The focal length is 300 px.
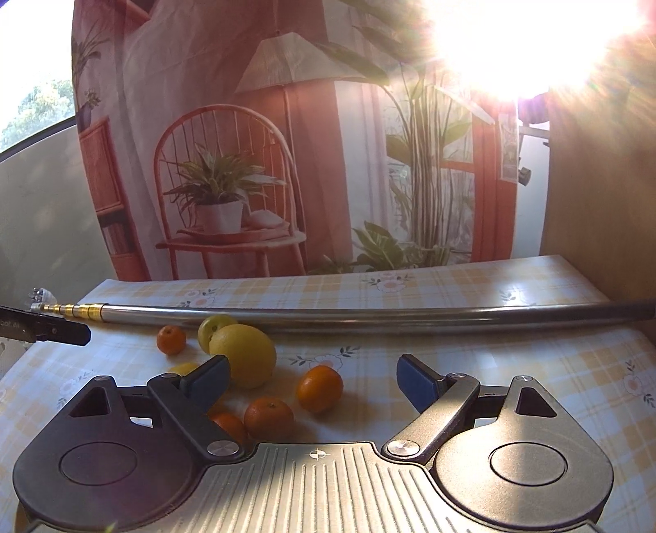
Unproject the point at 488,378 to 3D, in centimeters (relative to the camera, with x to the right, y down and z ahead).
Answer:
(16.0, 8.5, 24.1)

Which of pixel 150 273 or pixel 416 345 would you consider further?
pixel 150 273

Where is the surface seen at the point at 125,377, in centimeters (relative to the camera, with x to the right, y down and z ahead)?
(-22.5, 10.8, 30.4)

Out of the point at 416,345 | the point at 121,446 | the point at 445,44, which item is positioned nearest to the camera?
the point at 121,446

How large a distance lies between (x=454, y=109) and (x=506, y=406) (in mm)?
653

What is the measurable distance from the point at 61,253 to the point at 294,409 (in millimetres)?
1364

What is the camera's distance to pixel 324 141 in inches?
24.70

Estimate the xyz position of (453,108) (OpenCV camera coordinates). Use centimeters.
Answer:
(29.1, -37.4, 51.8)

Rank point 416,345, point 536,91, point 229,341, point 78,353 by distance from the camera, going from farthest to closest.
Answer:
point 536,91, point 78,353, point 416,345, point 229,341

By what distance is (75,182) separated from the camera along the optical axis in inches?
37.17

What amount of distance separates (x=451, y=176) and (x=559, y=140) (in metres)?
0.268

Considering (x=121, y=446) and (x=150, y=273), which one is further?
(x=150, y=273)

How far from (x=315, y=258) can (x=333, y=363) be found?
20.10 inches

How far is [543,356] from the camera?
0.244 m

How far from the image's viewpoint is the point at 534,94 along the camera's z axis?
541 millimetres

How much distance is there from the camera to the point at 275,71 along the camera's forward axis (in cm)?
55.8

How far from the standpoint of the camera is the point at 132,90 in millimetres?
625

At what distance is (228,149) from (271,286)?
424 mm

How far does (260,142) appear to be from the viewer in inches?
25.82

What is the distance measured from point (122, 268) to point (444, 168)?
1.070 meters

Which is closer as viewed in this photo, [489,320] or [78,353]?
[489,320]

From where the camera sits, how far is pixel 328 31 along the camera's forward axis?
48.5cm

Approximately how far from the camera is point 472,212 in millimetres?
617
